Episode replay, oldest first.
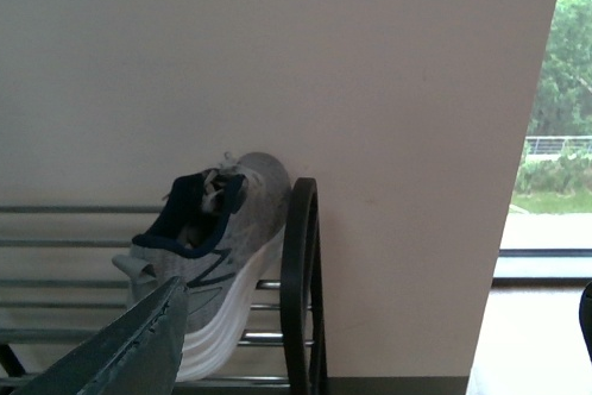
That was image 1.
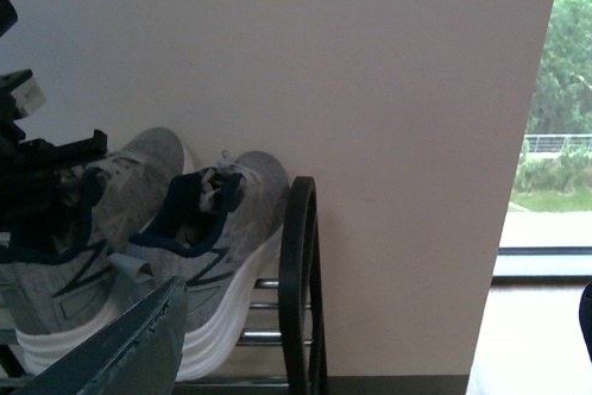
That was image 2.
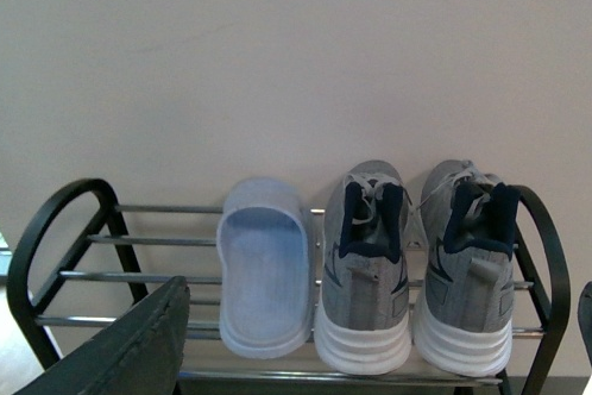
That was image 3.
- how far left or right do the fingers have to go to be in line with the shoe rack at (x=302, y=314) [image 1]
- left: 0.046 meters
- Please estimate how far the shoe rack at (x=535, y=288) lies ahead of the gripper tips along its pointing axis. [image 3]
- 0.259 meters
